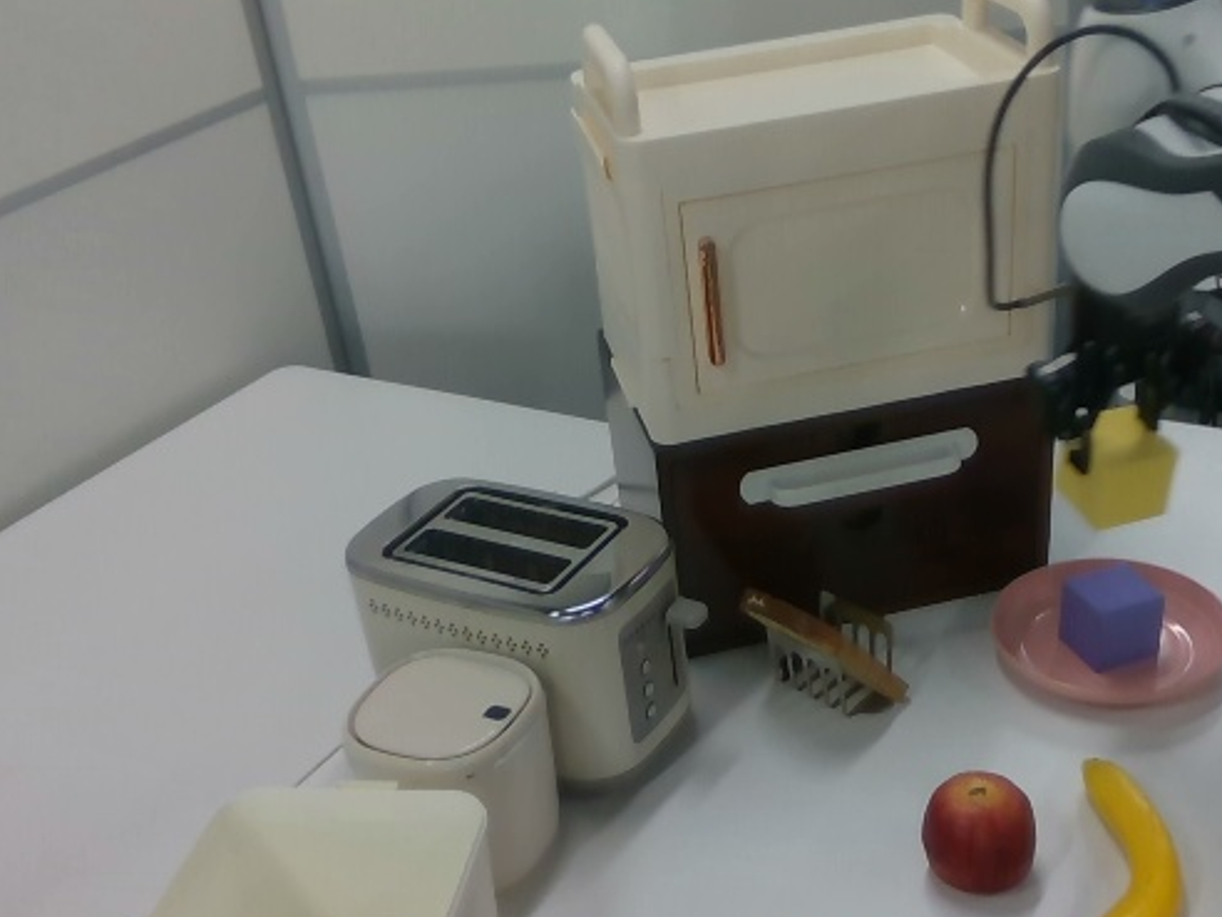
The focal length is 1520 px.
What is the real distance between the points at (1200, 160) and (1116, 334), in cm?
24.0
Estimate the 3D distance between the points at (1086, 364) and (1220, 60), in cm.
24.3
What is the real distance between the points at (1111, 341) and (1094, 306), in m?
0.028
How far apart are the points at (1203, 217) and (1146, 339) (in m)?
0.238
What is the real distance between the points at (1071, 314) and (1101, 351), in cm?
3.4
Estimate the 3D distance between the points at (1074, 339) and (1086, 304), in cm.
3.5
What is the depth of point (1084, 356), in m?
1.047
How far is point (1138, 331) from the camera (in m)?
1.015
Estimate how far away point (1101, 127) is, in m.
0.919
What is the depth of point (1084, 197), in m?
0.837
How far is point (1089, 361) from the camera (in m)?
1.051
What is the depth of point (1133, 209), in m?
0.814
